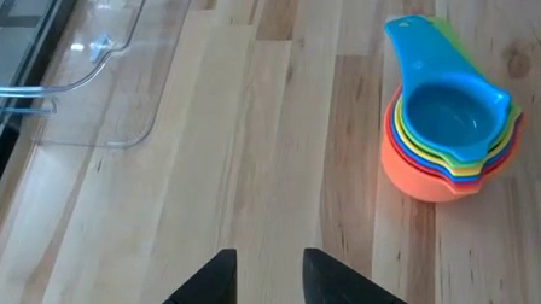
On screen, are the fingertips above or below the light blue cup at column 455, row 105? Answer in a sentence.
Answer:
In the shot, the fingertips are below the light blue cup at column 455, row 105.
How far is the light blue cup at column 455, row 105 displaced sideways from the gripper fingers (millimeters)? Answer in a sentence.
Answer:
The lateral move that lines the hand up with the light blue cup at column 455, row 105 is 139 mm right.
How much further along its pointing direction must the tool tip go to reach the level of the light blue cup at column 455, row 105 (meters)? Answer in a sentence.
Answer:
The along-axis distance from the fingertips to the light blue cup at column 455, row 105 works out to 0.178 m.
